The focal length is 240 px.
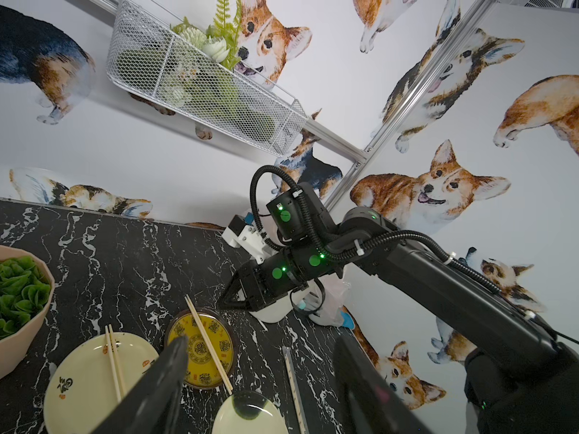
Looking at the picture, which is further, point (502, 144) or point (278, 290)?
point (502, 144)

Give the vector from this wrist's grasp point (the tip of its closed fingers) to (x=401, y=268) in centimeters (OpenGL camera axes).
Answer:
(14.0, -0.7, -20.7)

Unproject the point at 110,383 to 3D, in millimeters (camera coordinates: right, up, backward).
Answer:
(-264, -230, -333)

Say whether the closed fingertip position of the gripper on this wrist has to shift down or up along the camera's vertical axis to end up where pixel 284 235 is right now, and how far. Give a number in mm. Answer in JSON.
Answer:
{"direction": "up", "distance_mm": 25}

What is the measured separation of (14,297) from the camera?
25.2 cm

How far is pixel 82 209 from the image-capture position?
541mm

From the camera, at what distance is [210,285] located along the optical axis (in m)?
0.593

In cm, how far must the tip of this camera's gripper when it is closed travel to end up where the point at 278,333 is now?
56.7

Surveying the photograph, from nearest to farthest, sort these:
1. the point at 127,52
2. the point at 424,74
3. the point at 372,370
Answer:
the point at 372,370 → the point at 127,52 → the point at 424,74

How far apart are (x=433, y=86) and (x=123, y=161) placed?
3.113 feet

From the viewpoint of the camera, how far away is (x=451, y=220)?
0.749 metres

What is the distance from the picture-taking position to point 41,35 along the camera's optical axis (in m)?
0.359

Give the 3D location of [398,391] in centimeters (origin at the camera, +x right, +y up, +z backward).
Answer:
(31.6, -48.4, -76.8)

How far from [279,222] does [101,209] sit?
52.6 centimetres

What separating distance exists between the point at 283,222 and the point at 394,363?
27.27 inches

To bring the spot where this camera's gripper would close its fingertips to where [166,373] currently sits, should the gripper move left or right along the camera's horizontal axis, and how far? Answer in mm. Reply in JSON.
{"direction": "left", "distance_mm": 26}

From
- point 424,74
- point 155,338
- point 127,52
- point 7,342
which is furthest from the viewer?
point 424,74

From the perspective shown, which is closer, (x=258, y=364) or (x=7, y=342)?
(x=7, y=342)

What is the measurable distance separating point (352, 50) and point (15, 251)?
0.799m

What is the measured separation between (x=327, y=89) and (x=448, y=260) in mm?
553

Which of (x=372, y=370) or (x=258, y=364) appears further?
(x=258, y=364)

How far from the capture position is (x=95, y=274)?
436mm

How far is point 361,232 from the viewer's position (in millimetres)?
295

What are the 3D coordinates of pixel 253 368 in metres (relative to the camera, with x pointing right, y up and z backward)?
(-0.078, -0.295, -0.503)

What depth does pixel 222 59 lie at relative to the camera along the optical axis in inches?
15.23

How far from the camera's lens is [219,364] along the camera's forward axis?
441 mm

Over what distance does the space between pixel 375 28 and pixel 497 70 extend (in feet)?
1.189
